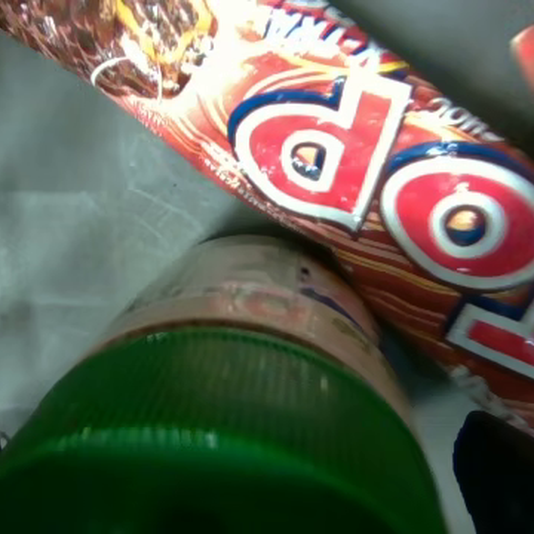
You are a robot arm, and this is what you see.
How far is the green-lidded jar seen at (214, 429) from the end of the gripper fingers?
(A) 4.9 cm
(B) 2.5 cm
(A) 4.9 cm
